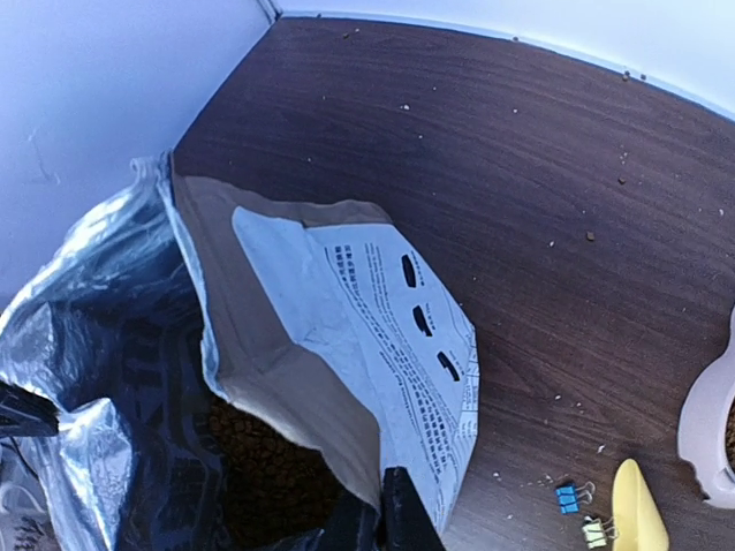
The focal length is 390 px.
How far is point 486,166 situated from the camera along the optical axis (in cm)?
41.3

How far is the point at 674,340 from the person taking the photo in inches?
11.70

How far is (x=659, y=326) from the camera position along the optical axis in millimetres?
306

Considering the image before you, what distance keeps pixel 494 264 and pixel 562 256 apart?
7.1cm

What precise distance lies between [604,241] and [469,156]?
7.00 inches

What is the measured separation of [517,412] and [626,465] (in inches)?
4.75

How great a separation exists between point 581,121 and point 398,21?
341mm

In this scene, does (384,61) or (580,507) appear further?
(384,61)

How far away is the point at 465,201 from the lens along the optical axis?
0.406m

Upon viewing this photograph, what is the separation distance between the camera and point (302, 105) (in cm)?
52.4

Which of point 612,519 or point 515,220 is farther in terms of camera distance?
point 515,220

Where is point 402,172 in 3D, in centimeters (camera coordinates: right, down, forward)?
(4.0, -11.9, 44.0)

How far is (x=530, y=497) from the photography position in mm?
294

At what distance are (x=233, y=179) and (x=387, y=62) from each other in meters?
0.277

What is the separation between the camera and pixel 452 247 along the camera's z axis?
39.4 centimetres

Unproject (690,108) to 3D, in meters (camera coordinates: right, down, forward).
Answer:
(0.427, -0.220, 0.361)

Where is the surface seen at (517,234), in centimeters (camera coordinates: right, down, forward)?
(15.3, -4.2, 37.8)

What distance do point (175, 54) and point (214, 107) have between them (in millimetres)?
132

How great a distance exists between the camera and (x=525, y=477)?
30.1 cm

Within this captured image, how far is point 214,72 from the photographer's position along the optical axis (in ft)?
2.084

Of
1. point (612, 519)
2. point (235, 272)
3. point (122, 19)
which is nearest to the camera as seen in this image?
point (235, 272)

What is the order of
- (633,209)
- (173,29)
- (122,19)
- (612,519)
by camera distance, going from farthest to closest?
1. (173,29)
2. (122,19)
3. (633,209)
4. (612,519)

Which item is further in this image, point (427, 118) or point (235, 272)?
point (427, 118)
